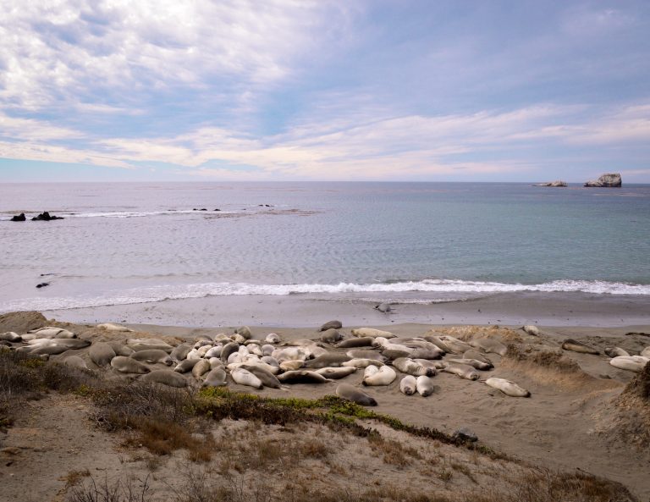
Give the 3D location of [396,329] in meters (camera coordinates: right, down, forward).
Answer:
(2.71, 2.98, 15.69)

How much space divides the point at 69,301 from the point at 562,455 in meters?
19.4

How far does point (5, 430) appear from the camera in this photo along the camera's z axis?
5.57m

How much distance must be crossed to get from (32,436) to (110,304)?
14.1 meters

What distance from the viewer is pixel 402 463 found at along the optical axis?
244 inches

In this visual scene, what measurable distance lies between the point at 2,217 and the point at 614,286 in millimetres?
65760

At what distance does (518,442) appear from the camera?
309 inches

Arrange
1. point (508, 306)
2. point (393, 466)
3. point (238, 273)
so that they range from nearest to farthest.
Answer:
point (393, 466), point (508, 306), point (238, 273)

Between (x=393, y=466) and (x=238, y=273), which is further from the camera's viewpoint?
(x=238, y=273)

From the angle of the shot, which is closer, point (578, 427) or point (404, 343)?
point (578, 427)

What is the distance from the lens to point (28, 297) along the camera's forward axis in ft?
62.6

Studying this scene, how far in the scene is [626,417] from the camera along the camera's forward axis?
24.9 ft

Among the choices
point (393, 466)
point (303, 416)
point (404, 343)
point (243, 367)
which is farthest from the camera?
point (404, 343)

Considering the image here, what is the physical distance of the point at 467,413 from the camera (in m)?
9.02

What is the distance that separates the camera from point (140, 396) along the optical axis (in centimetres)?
705

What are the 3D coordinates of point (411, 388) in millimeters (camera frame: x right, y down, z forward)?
(2082, 3291, 9953)

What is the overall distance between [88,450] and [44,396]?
2.07 m

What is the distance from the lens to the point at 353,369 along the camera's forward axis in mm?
11055

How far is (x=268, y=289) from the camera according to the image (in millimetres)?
21234

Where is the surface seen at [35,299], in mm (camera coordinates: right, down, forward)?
(-13173, 2192, 18844)

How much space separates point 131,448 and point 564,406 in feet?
27.9

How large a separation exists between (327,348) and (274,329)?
3.42 metres

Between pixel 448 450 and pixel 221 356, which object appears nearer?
pixel 448 450
